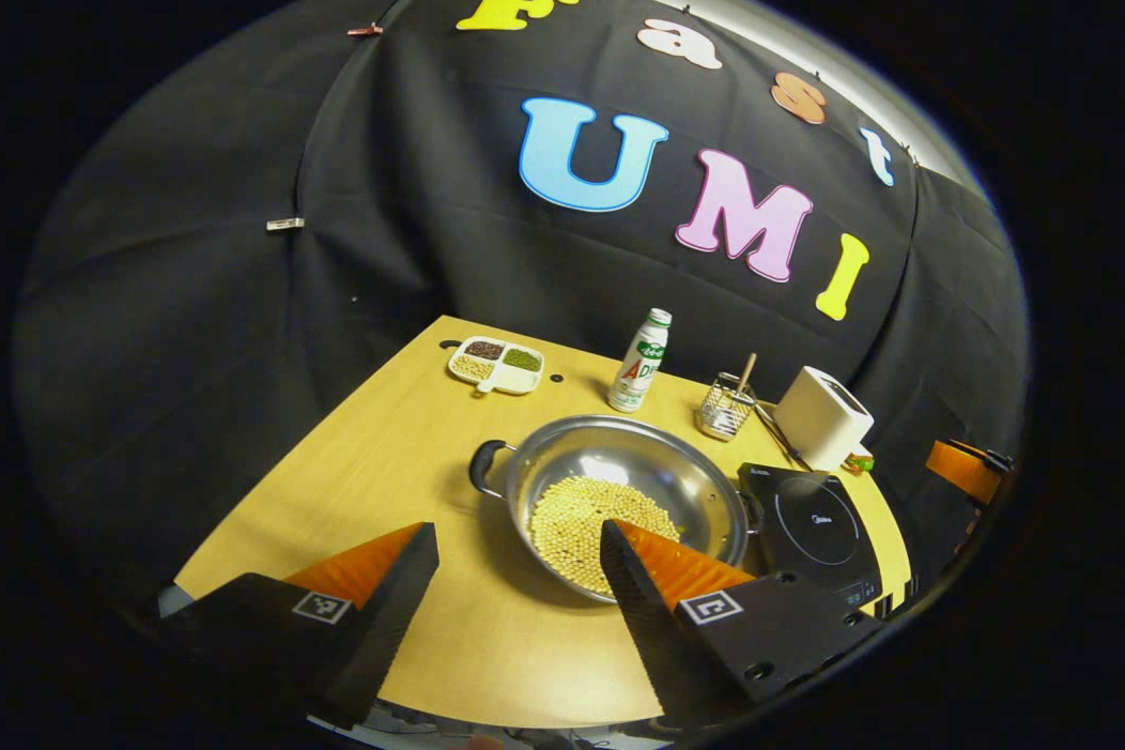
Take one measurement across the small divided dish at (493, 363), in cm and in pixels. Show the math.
Physical span ≈ 16.6 cm
Edge pixels: (452, 354), (539, 379)
Span in pixels = sqrt((539 - 452)^2 + (379 - 354)^2) = 91 px
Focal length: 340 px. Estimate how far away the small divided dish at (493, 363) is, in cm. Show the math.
Distance from the camera = focal length * physical span / span in pixels = 340 * 16.6 / 91 = 62.0 cm
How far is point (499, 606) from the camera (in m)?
0.240
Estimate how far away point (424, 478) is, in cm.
36.6
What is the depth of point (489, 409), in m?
0.519
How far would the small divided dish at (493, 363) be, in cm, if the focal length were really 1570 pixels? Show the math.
Distance from the camera = focal length * physical span / span in pixels = 1570 * 16.6 / 91 = 286.4 cm
